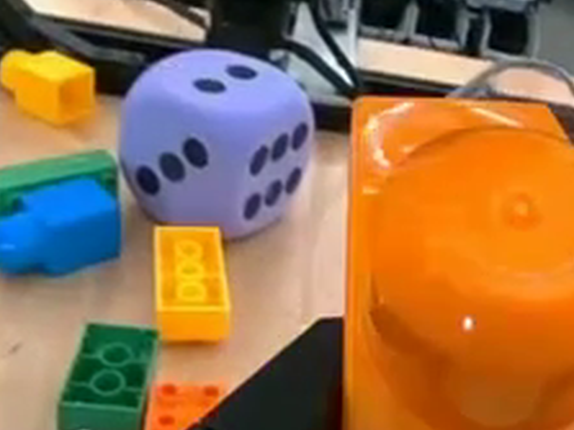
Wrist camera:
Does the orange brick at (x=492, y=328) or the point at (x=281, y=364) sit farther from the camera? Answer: the point at (x=281, y=364)
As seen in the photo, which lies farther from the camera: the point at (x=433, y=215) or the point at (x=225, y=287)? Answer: the point at (x=225, y=287)
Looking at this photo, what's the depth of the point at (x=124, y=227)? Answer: about 465 millimeters
